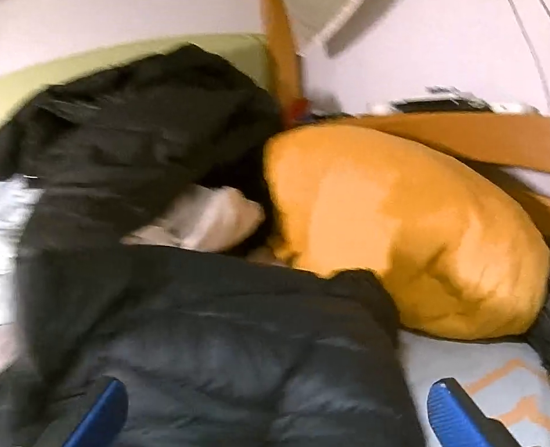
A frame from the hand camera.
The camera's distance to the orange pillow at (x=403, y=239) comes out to 33 cm.
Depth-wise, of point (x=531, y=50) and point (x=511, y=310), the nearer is point (x=511, y=310).
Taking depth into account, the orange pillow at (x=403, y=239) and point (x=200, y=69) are 65 cm apart.
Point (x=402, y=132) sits 57 cm from the camera.
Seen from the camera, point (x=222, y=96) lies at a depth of 67 cm.
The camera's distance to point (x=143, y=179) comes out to 55 cm.
